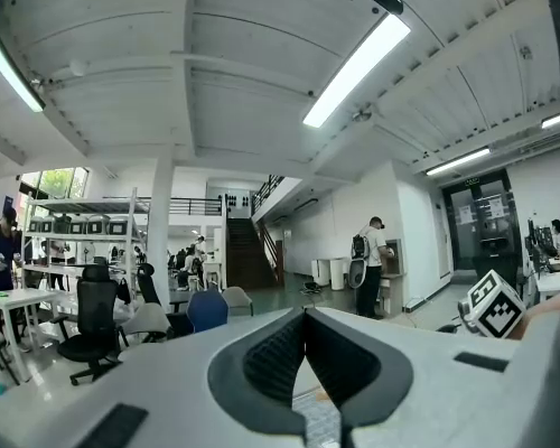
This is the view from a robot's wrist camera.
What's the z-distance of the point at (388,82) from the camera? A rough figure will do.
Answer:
Approximately 48in.
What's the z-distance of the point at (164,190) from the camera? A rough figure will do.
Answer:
Approximately 85in.
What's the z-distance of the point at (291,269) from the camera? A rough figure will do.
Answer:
Approximately 237in.
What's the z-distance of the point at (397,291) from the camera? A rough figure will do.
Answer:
Approximately 88in.
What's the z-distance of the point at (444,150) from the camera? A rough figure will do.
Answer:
Approximately 83in.
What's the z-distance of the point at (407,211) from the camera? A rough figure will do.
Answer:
Approximately 98in.
